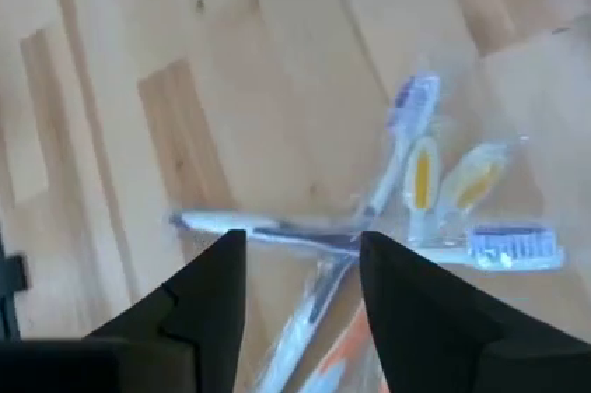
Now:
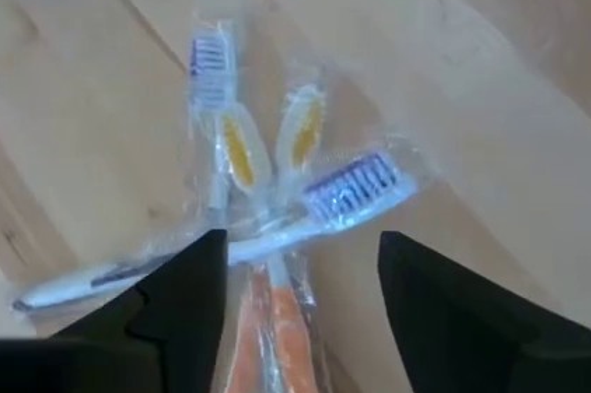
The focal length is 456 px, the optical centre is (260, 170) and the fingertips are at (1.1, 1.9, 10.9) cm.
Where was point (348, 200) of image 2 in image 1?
[499, 250]
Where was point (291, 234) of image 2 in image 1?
[436, 255]
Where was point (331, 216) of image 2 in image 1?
[478, 255]
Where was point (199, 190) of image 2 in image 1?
[369, 191]
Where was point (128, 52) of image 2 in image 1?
[338, 58]
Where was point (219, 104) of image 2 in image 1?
[413, 132]
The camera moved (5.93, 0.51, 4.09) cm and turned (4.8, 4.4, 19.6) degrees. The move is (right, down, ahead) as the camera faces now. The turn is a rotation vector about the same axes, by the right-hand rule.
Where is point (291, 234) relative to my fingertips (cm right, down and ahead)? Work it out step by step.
Match in image 1: (436, 255)
Lens distortion: small
With the camera's turn undone = (436, 255) rotated by (-4.8, -4.4, -19.6) degrees = (424, 234)
Parallax in x = 424 - 291 = 133 px
Pixels from centre = 424 - 260 = 164 px
Depth = (focal length · move right - pixels from centre · move ahead) / parallax = (456 · 5.93 - 164 · 4.09) / 133 = (2704.08 - 670.76) / 133 = 2033.32 / 133 = 15.3 cm
Right of the camera = (x - centre x) · depth / focal length = (291 - 260) · 15.3 / 456 = 1.0 cm
Down from the camera = (y - centre y) · depth / focal length = (234 - 170) · 15.3 / 456 = 2.1 cm
Offset = (right, down, depth) - fingertips = (1.0, 2.1, 15.3) - (1.1, 1.9, 10.9) = (-0.1, 0.2, 4.4) cm
Between the fingers? no
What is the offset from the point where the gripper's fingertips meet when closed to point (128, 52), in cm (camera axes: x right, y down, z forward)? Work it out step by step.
Match in image 1: (338, 58)
Lens distortion: small
With the camera's turn undone = (338, 58) rotated by (-4.8, -4.4, -19.6) degrees = (267, 85)
Parallax in x = 267 - 128 = 139 px
Pixels from centre = 267 - 260 = 7 px
Depth = (focal length · move right - pixels from centre · move ahead) / parallax = (456 · 5.93 - 7 · 4.09) / 139 = (2704.08 - 28.63) / 139 = 2675.45 / 139 = 19.2 cm
Right of the camera = (x - centre x) · depth / focal length = (128 - 260) · 19.2 / 456 = -5.6 cm
Down from the camera = (y - centre y) · depth / focal length = (52 - 170) · 19.2 / 456 = -5.0 cm
Offset = (right, down, depth) - fingertips = (-5.6, -5.0, 19.2) - (1.1, 1.9, 10.9) = (-6.7, -6.9, 8.3) cm
Between the fingers? no
